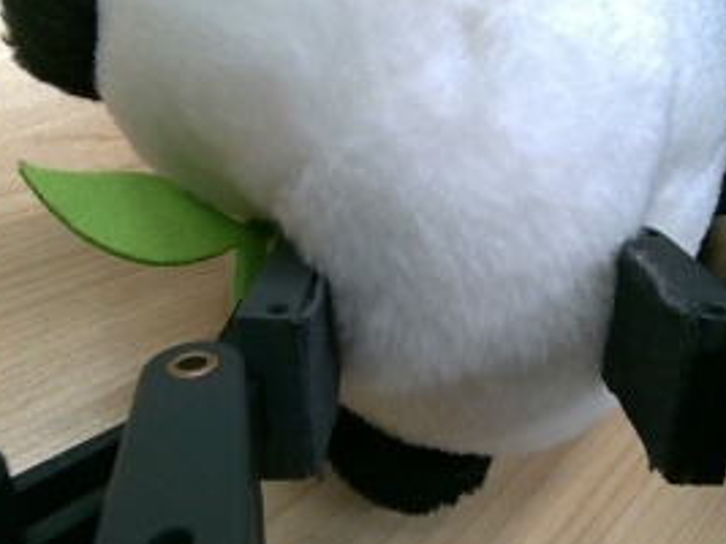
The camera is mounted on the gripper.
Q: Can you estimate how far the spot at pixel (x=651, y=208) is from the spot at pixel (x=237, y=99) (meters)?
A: 0.062 m.
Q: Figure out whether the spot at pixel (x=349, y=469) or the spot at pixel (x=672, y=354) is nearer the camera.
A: The spot at pixel (x=672, y=354).
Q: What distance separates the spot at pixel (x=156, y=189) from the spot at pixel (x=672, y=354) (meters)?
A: 0.085 m.
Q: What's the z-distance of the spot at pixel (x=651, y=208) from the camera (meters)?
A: 0.086 m.
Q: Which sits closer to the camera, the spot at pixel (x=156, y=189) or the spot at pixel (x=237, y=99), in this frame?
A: The spot at pixel (x=237, y=99).
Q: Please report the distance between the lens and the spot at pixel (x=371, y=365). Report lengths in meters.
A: 0.086 m.
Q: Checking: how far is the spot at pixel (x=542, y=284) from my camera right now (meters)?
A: 0.079 m.
